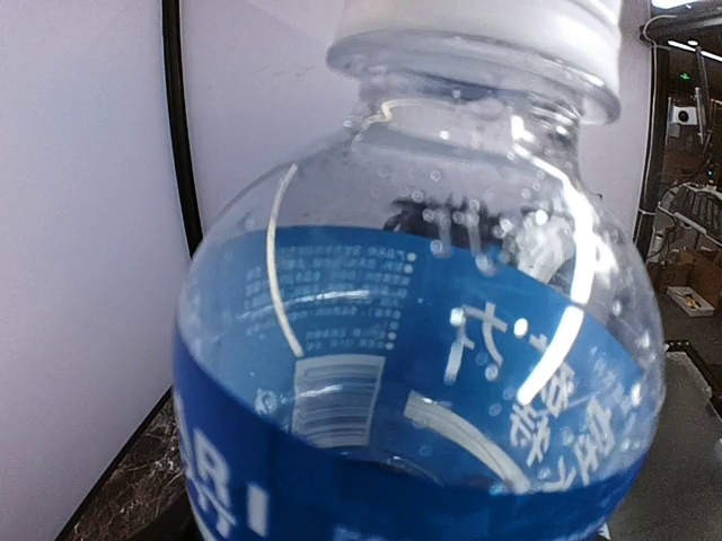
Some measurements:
distance from camera to the spot at column 97, row 437? Answer in a sentence. The range from the camera to the spot at column 97, row 437 is 556 mm.
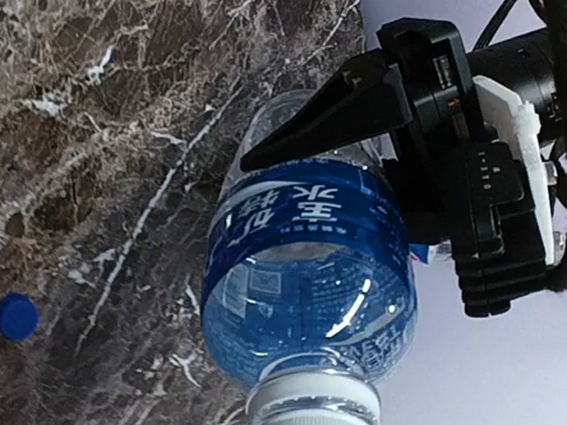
distance from camera to the spot at column 534, row 178? Answer in a sentence. The range from the camera to the spot at column 534, row 178 is 104 mm.
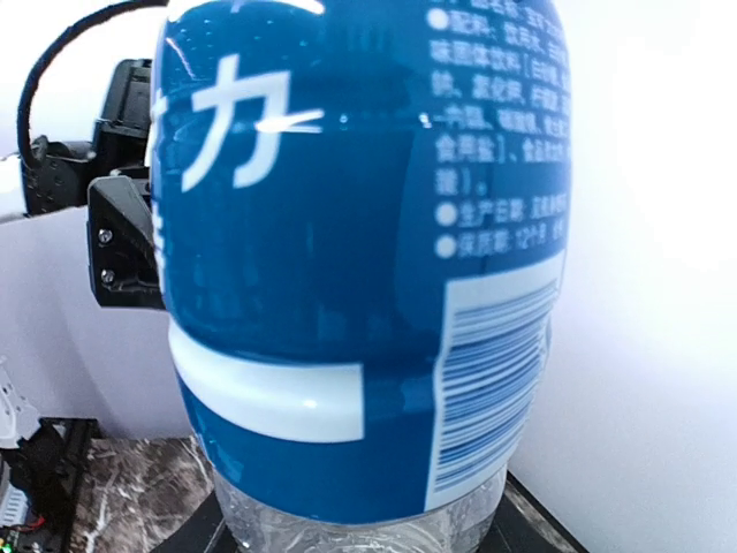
distance from camera to the spot at column 133, row 510? Answer in a sentence. The range from the camera to the spot at column 133, row 510 is 438 mm.
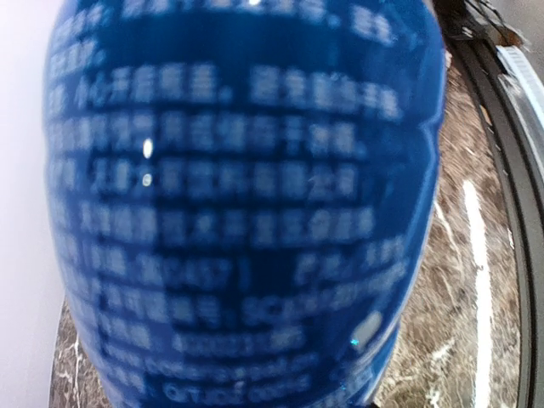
distance from camera to the spot at column 31, row 237? Answer in a sentence. The range from the camera to the spot at column 31, row 237 is 446 mm.
